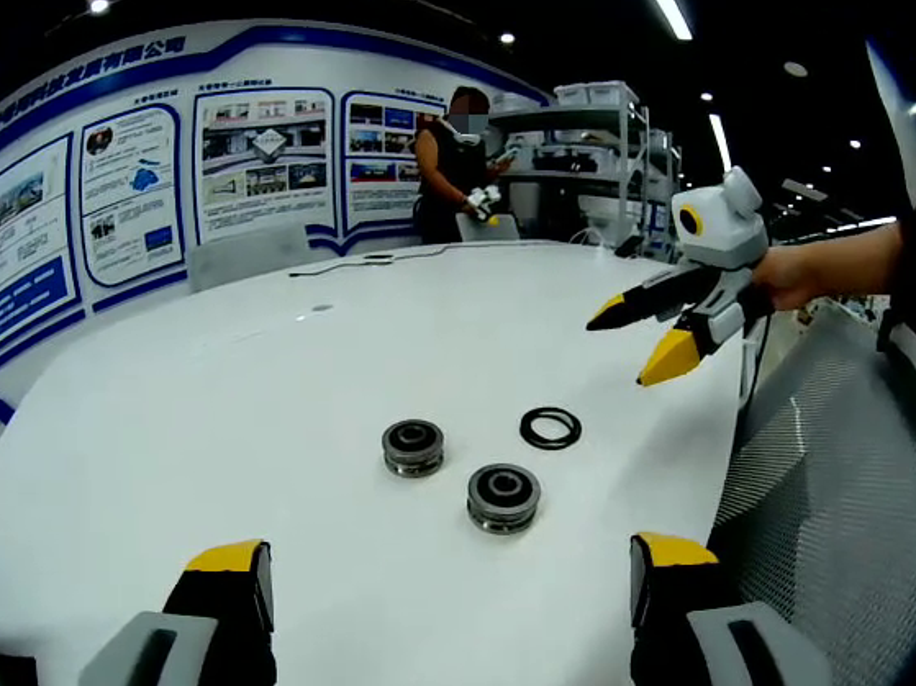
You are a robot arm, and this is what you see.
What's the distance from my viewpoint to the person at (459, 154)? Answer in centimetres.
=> ~139.6 cm.
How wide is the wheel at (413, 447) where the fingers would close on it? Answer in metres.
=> ~0.039 m.
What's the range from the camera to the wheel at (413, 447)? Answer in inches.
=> ~8.7 in.
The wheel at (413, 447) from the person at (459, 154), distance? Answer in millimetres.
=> ~1635 mm.
